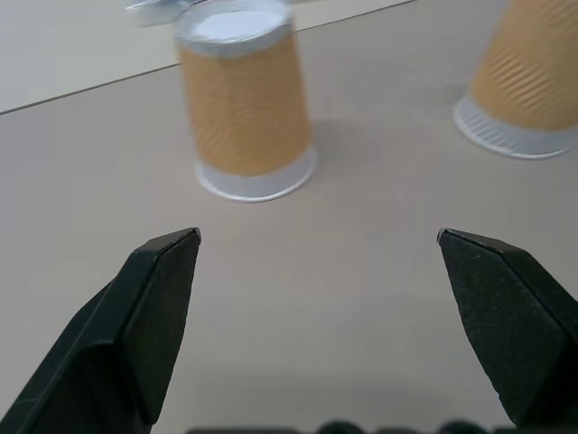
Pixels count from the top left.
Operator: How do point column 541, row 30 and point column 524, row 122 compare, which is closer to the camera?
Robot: Point column 541, row 30, it seems.
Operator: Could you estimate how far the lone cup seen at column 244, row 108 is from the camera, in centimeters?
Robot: About 16.9 cm.
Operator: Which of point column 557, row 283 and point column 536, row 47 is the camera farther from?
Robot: Point column 536, row 47.
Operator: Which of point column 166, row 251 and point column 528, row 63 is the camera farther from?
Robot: Point column 528, row 63 lies farther out.
